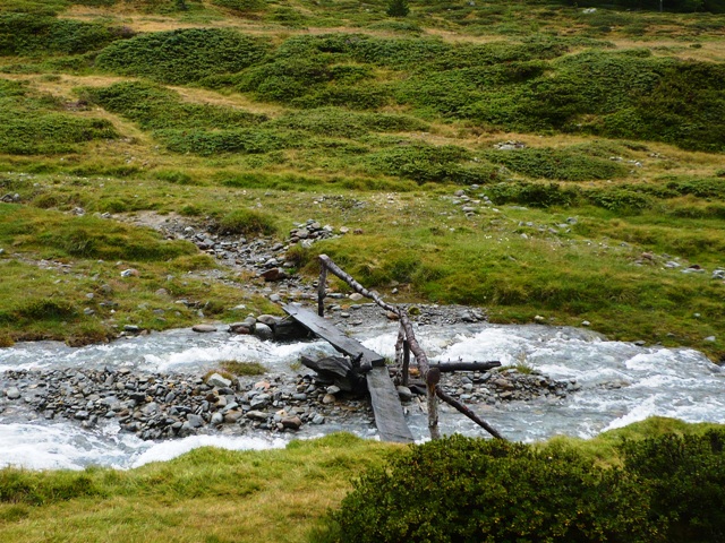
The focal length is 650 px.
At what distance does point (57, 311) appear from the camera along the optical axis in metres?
18.8

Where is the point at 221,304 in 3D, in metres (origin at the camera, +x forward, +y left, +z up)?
(20.56, 4.47, -1.06)

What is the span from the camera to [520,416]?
1477 centimetres

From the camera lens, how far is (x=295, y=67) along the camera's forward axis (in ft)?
171

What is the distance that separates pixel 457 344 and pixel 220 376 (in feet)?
22.4

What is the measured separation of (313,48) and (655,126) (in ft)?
95.0

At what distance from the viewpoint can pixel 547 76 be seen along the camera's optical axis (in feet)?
165

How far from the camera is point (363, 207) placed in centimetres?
2898

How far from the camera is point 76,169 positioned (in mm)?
35344

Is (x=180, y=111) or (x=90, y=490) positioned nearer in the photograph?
(x=90, y=490)

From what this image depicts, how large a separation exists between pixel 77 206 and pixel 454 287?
58.9 feet

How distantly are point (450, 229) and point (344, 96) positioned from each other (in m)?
25.0

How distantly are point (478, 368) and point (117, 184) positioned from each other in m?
23.3

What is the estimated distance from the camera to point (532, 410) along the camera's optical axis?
15125 millimetres

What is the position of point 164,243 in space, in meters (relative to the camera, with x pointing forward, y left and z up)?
(24.92, 7.60, 1.07)

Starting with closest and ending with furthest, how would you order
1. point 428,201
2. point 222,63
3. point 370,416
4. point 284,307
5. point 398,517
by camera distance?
1. point 398,517
2. point 370,416
3. point 284,307
4. point 428,201
5. point 222,63

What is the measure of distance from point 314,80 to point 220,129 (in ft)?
38.8

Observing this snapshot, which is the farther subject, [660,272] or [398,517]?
[660,272]

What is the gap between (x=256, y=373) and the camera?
16.3m

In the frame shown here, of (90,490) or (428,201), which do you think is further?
(428,201)

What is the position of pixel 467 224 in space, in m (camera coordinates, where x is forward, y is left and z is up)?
(27.52, -4.45, 1.99)

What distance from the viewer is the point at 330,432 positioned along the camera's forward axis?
13461 mm

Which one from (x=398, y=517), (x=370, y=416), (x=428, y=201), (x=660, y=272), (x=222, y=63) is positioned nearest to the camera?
(x=398, y=517)
